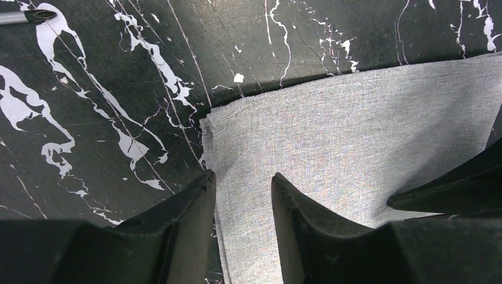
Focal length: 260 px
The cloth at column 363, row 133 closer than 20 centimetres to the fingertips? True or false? true
